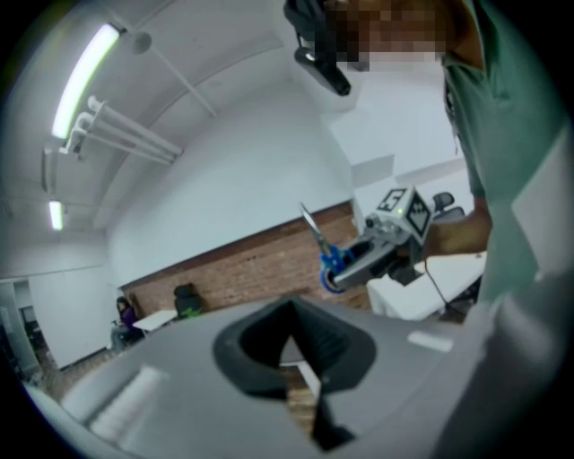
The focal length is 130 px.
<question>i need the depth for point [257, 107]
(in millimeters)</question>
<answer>~1211 mm</answer>
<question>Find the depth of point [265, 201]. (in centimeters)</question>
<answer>~117.4 cm</answer>
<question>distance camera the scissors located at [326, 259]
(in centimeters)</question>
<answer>~18.8 cm</answer>
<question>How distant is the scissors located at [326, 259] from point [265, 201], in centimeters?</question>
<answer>~106.4 cm</answer>
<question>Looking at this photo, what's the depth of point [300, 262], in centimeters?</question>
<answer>~126.6 cm</answer>
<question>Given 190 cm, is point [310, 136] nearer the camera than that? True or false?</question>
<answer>true</answer>
